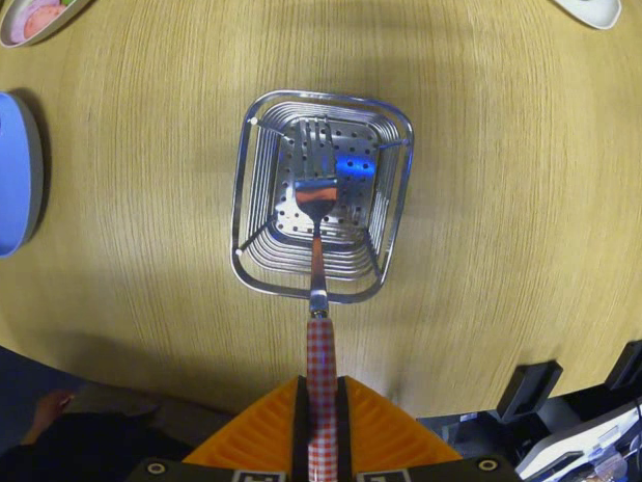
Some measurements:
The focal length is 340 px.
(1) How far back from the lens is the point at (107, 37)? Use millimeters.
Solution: 216
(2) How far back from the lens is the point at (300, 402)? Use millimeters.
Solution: 116
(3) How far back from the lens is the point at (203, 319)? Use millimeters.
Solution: 287
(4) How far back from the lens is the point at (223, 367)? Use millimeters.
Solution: 301
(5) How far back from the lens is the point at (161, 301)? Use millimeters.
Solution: 286
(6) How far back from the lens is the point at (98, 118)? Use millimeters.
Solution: 240
